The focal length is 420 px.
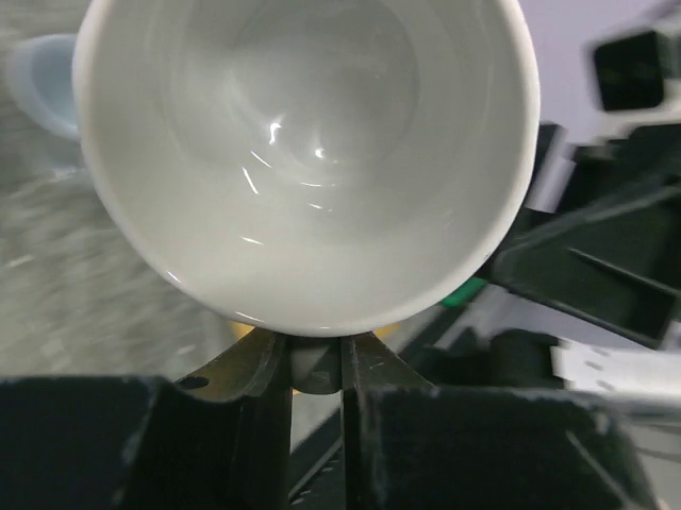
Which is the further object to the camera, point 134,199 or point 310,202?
point 310,202

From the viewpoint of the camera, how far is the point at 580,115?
1.932 feet

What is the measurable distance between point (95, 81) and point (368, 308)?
0.257 ft

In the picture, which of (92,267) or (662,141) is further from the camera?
(92,267)

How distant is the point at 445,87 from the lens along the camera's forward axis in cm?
11.5

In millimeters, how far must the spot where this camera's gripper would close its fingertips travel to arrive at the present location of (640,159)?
171

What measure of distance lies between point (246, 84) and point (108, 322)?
0.919ft

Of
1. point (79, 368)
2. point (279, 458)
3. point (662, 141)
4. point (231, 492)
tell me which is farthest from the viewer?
point (79, 368)

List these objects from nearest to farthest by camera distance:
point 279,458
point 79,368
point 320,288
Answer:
point 279,458, point 320,288, point 79,368

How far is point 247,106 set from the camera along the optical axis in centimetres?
12.9

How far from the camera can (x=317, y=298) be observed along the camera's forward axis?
0.106 m

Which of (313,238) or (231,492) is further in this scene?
(313,238)

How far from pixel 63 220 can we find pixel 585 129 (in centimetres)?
65.1

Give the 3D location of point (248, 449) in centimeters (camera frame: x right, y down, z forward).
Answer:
(-1.3, 2.8, 6.0)

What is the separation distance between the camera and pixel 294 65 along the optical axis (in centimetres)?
12.9

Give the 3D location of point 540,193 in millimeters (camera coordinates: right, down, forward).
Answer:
(118, -37, 242)

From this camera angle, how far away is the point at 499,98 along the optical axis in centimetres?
9.8

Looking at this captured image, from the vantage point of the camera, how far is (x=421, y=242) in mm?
114

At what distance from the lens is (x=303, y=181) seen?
13.8 centimetres

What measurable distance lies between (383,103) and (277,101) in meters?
0.034

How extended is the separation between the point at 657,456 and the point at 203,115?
885mm

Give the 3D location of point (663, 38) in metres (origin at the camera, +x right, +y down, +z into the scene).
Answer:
(0.159, -0.107, 0.202)

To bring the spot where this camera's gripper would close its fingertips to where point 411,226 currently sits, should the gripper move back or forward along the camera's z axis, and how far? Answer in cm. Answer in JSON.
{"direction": "back", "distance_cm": 2.9}

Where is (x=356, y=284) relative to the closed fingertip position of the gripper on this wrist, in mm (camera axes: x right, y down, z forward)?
(11, -11, -39)

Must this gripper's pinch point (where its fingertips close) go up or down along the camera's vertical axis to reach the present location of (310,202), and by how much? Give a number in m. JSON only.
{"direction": "up", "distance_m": 0.036}

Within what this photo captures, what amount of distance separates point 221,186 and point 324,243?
0.035m

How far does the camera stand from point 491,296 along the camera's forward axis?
692 millimetres
